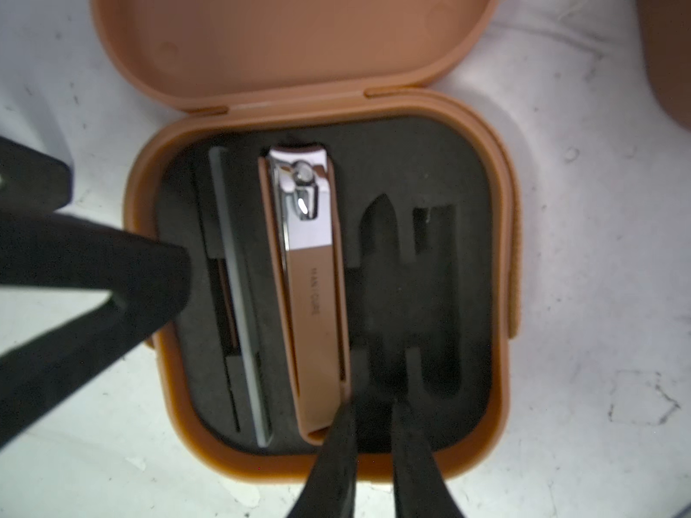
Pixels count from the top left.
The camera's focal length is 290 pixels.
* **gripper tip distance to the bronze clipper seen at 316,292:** 5 centimeters
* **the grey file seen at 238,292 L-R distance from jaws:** 4 centimeters to the left
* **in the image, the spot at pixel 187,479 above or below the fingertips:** below
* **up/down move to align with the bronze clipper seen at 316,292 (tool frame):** 4 centimeters up
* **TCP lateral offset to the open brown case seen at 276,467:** 3 centimeters to the left
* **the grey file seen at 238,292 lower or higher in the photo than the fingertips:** higher
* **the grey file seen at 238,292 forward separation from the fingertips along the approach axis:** 1 centimeter
